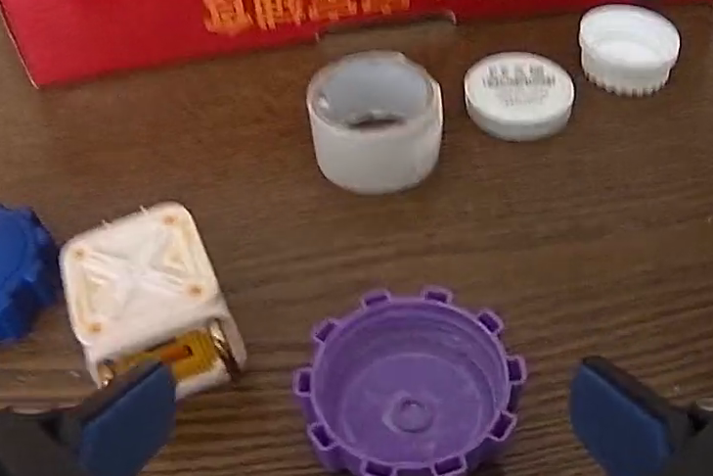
Zoomed in at the bottom of this image and scrolling up, which of the purple cap located at (410, 407) or the white cube located at (146, 295) comes into view first?
Answer:
the purple cap
Which direction, as seen by the camera, would carry the white cube located at (146, 295) away from the translucent cap located at (376, 135) rather than toward it: right or left?
Answer:
left
Shifting the white cube located at (146, 295) which way, left or right in the camera view, would widen the horizontal gap between it and the purple cap located at (410, 407)?
Answer:
left
